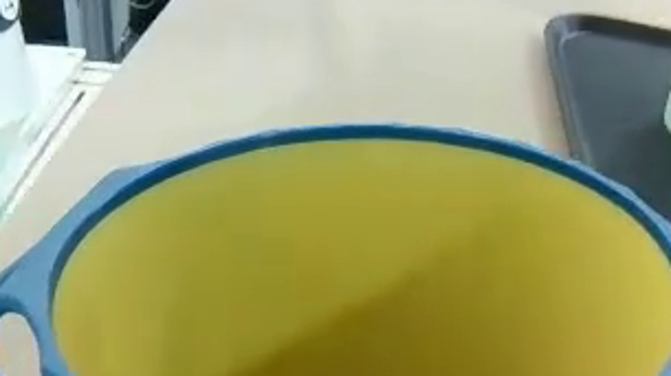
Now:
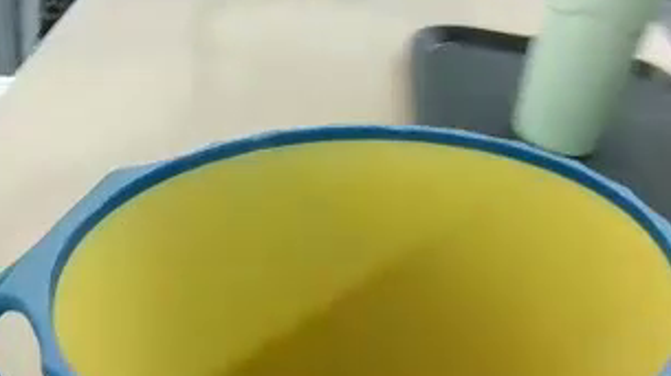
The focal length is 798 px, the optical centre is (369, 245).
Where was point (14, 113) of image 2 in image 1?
[116, 101]
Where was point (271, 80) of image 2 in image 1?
[404, 69]
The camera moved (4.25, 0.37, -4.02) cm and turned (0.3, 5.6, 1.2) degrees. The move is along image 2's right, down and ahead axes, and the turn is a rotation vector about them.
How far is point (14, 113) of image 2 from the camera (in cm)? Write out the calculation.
Match in image 1: (116, 101)
Lens distortion: too large to triangulate
Estimated depth ~ 51.8 cm
